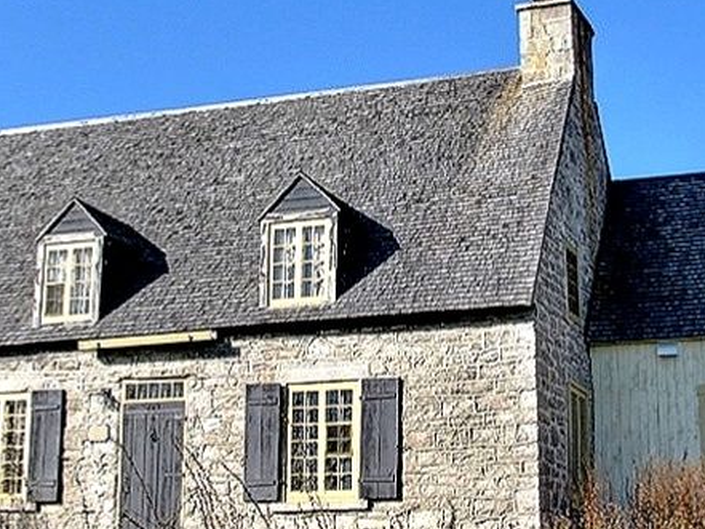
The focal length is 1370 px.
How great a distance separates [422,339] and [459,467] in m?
1.70

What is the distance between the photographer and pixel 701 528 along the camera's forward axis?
53.2 ft

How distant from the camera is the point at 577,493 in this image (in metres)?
17.8

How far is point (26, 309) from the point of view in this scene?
19.9 m

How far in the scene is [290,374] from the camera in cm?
1797

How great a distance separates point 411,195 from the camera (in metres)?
19.3

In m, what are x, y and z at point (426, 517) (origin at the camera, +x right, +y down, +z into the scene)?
(0.91, 3.12, 16.92)

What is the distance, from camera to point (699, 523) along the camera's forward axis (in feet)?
53.4

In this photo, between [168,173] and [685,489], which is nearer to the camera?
[685,489]

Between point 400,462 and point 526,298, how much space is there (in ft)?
8.55

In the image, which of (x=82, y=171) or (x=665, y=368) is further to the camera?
(x=82, y=171)

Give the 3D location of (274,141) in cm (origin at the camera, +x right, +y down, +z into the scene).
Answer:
(-122, -192, 2150)

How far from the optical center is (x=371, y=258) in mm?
18500

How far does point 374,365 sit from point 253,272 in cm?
247

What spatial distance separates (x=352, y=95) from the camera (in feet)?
71.9

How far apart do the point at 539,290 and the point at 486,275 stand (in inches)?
27.4

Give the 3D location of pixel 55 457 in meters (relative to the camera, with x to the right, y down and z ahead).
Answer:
(-4.03, 2.63, 18.77)

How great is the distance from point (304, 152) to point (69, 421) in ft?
17.7

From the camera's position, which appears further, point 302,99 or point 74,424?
point 302,99

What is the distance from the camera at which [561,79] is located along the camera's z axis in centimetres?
2038

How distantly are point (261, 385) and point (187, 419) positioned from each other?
3.83 ft
